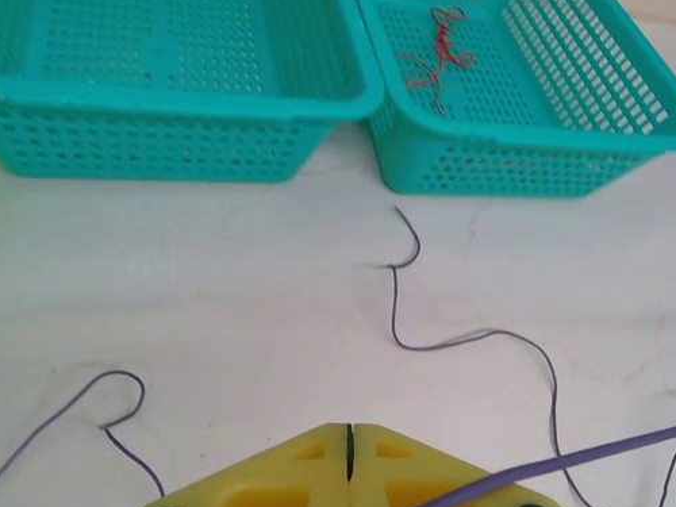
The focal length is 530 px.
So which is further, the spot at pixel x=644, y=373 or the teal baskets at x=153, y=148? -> I think the spot at pixel x=644, y=373.
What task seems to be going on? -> Sorting strings or cords
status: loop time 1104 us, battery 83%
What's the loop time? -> 1104 us
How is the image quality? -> Slightly soft and grainy
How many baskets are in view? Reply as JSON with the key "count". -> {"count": 2}
